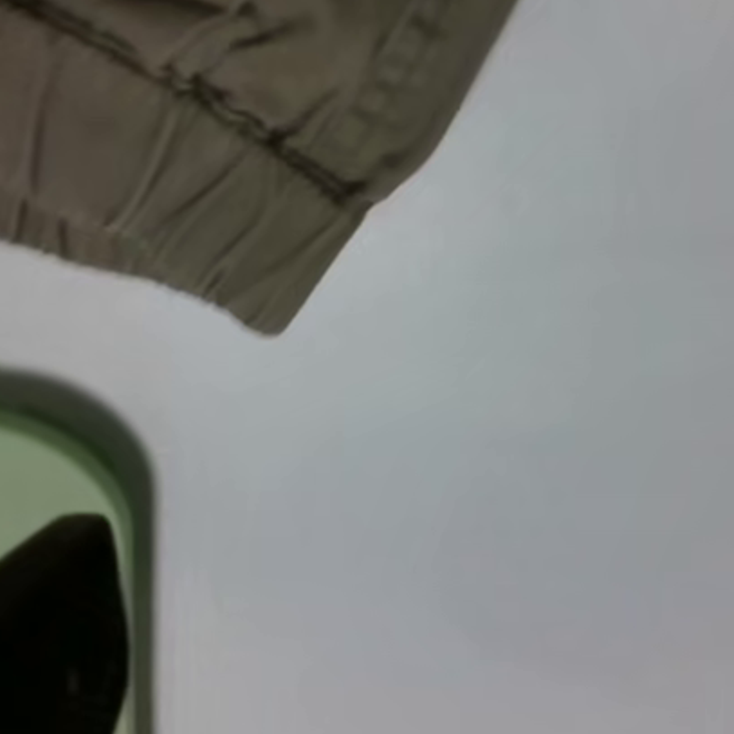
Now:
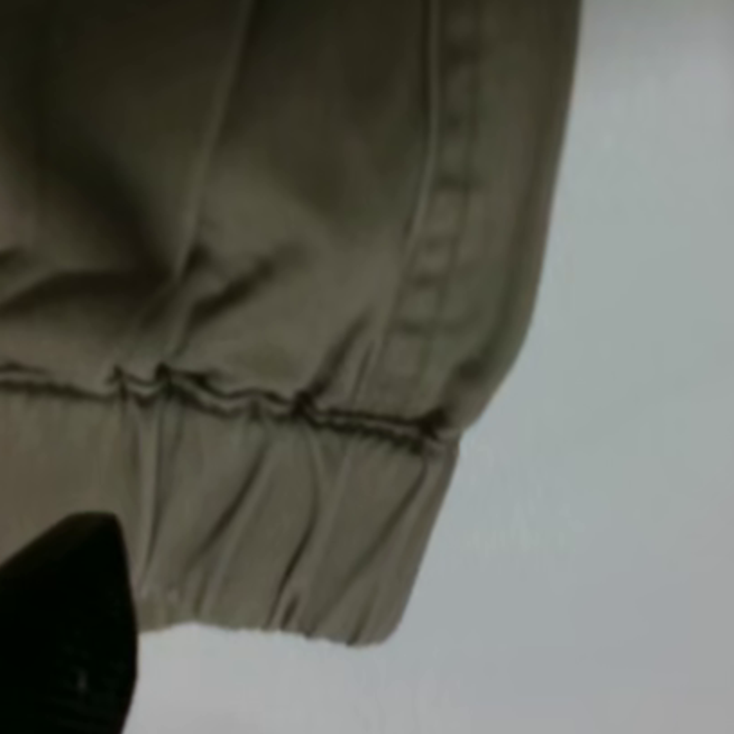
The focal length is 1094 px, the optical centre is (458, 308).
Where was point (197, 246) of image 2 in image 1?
[250, 0]
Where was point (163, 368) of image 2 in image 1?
[198, 77]
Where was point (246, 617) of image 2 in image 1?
[184, 274]
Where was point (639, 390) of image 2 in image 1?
[496, 226]
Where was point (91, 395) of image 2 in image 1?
[147, 74]
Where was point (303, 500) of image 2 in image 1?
[252, 206]
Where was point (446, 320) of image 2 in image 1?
[386, 118]
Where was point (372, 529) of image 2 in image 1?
[288, 244]
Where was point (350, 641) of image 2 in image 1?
[246, 321]
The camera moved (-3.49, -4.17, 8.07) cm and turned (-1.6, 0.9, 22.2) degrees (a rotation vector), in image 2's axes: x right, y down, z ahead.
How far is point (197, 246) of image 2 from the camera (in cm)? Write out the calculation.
Same point in image 1: (250, 0)
Lens distortion: small
With the camera's turn undone = (250, 0) rotated by (1.6, -0.9, -22.2) degrees = (123, 73)
Disparity in y = 73 - 246 = -173 px
Pixels from centre = 73 - 308 = -235 px
Depth = (focal length * move down - pixels from centre * move ahead) / disparity = (1094 * (-4.17) - (-235) * 8.07) / (-173) = (-4561.98 - (-1896.45)) / (-173) = -2665.53 / (-173) = 15.4 cm
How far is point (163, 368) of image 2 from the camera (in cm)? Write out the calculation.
Same point in image 1: (198, 77)
Lens distortion: small
With the camera's turn undone = (198, 77) rotated by (1.6, -0.9, -22.2) degrees = (104, 165)
Disparity in y = 165 - 368 = -203 px
Pixels from centre = 165 - 308 = -143 px
Depth = (focal length * move down - pixels from centre * move ahead) / disparity = (1094 * (-4.17) - (-143) * 8.07) / (-203) = (-4561.98 - (-1154.01)) / (-203) = -3407.97 / (-203) = 16.8 cm
